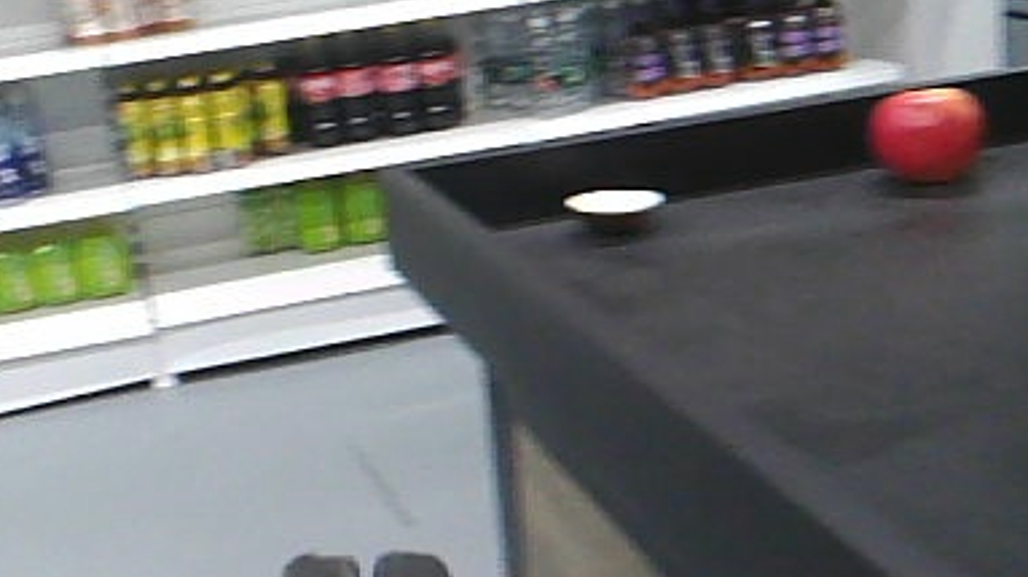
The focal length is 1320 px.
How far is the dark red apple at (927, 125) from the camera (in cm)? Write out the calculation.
Real span ≈ 8.7 cm
Endpoints: (927, 89), (927, 181)
Span in the image = 181 − 89 = 92 px
Depth = focal length × real span / span in the image = 1320 × 8.7 / 92 = 124.8 cm
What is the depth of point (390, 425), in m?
2.54
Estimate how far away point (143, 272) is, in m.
3.15
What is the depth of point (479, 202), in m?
1.25
